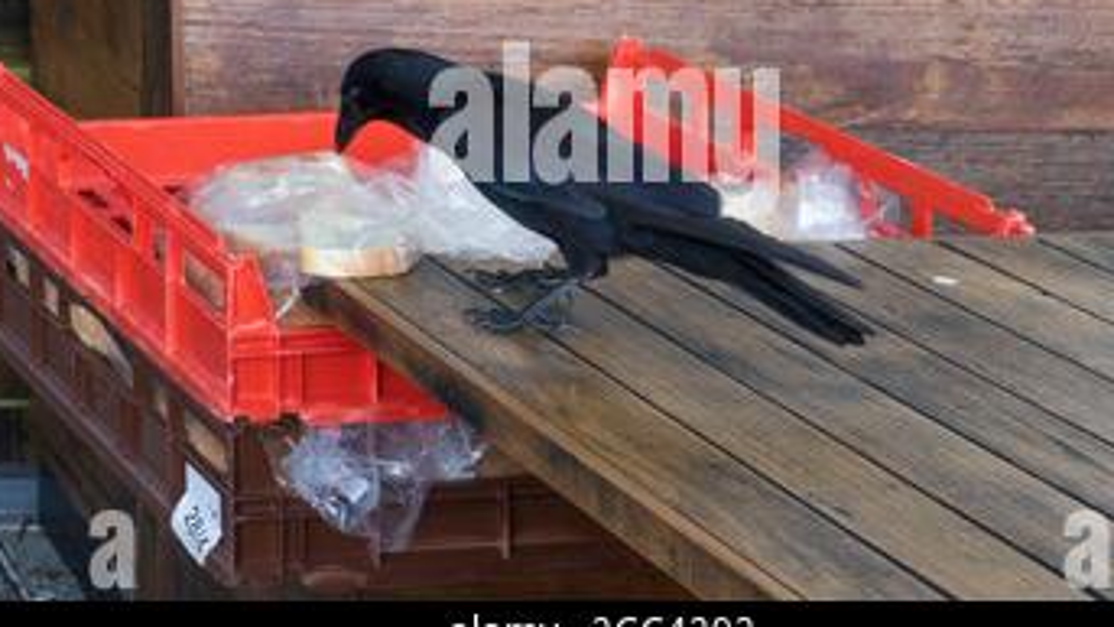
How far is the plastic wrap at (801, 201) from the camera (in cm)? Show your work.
Edges: (721, 204), (890, 204)
Physical span ≈ 24.9 cm
Span in pixels = 890 - 721 = 169 px
Focal length ≈ 3210 px
Depth = focal length × physical span / span in pixels = 3210 × 24.9 / 169 = 473.0 cm
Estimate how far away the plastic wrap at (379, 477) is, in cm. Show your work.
Edges: (272, 467), (486, 455)
Physical span ≈ 26.0 cm
Span in pixels = √((486 - 272)² + (467 - 455)²) = 214 px
Depth = focal length × physical span / span in pixels = 3210 × 26.0 / 214 = 390.0 cm
